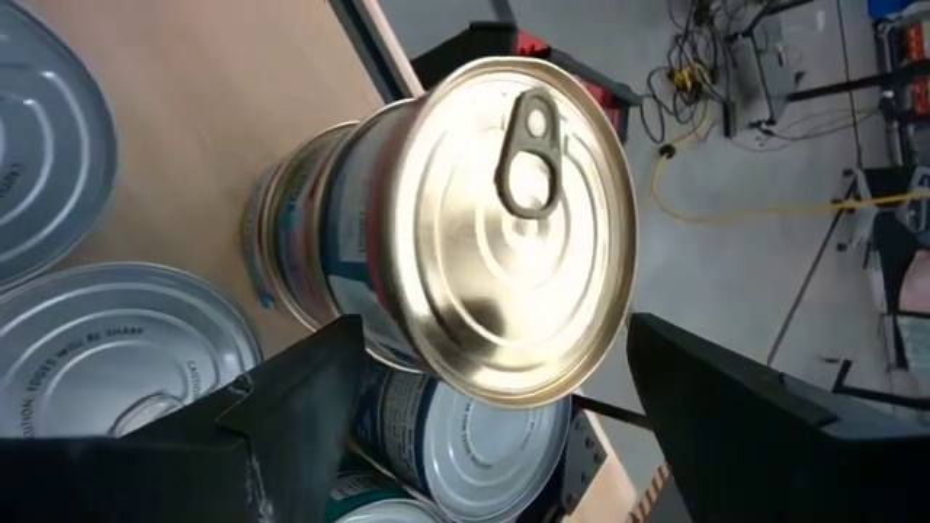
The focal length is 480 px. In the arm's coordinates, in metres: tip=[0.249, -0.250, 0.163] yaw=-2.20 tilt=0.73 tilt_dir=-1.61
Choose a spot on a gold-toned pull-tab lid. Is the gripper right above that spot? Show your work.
Gold-toned pull-tab lid: at (512, 225)
Spot straight below the gripper: (501, 337)
Error right in the image ~ 0.003 m
Error up in the image ~ 0.025 m
Image right, in the arm's axes = (cos(yaw), sin(yaw)) = (cos(-2.20), sin(-2.20)) = (-0.589, -0.808)
Image up, in the arm's axes = (-sin(yaw), cos(yaw)) = (0.808, -0.589)
Move = error right * image right + error up * image up = 0.003 * (-0.589, -0.808) + 0.025 * (0.808, -0.589) = (0.018, -0.017) m
Goal = tip + move = (0.249, -0.250) + (0.018, -0.017) = (0.267, -0.267) m
Length of the move = sqrt(0.018**2 + (-0.017)**2) = 0.025 m
Lined up (within 0.02 m)? 0.025 >= 0.02, so no
